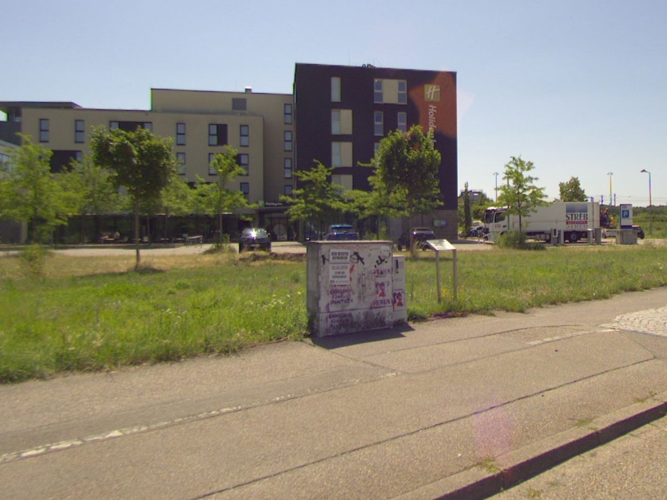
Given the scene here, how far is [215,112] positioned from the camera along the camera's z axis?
219 ft

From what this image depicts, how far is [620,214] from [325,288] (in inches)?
1662

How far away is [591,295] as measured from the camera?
1084 cm

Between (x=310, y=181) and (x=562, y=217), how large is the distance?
23.0 meters

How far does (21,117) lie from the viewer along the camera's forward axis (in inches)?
2506

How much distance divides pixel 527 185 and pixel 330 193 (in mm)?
19402

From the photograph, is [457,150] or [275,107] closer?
[457,150]

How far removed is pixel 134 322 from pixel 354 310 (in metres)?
2.95

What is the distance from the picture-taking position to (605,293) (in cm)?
1115

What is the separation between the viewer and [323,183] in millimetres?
48523

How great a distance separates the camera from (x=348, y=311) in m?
7.56

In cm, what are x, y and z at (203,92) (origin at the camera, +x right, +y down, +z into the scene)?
(-1408, -1672, 6796)

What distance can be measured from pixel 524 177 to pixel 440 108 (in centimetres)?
2386

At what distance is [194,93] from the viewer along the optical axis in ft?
223

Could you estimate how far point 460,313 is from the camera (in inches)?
346

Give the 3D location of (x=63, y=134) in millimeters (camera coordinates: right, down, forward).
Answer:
(-26640, -11216, 64000)

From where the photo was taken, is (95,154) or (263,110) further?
(263,110)

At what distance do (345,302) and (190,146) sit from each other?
60.4 metres

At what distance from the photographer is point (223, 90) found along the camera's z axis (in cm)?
6816

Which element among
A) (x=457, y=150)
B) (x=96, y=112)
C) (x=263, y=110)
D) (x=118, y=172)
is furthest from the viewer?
(x=263, y=110)

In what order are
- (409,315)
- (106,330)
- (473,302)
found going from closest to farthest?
1. (106,330)
2. (409,315)
3. (473,302)

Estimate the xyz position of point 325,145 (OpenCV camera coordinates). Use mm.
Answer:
(-592, -9403, 56478)

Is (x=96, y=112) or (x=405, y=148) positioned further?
(x=96, y=112)
